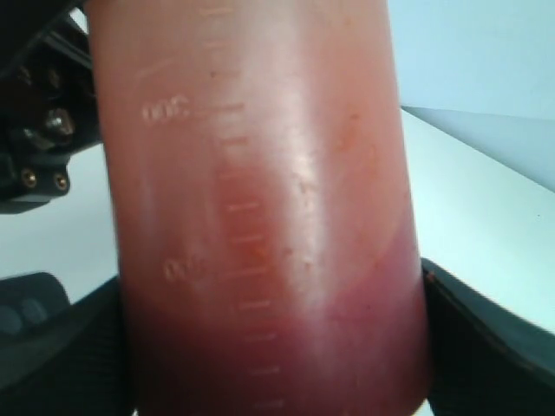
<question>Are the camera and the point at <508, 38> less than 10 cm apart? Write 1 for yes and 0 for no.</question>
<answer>0</answer>
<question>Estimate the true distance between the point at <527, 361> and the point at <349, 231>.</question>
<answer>Straight line: 34 mm.</answer>
